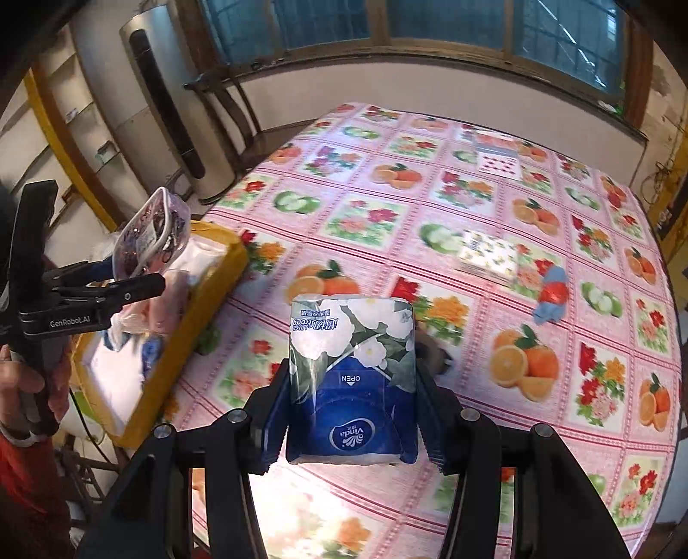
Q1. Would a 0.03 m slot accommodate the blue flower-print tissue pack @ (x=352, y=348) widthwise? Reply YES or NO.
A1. NO

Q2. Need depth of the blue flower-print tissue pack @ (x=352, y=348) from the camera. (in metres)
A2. 0.104 m

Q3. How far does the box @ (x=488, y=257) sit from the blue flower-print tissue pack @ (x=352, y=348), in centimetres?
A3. 23.6 cm

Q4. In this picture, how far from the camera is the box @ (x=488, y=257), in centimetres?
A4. 26.9 cm

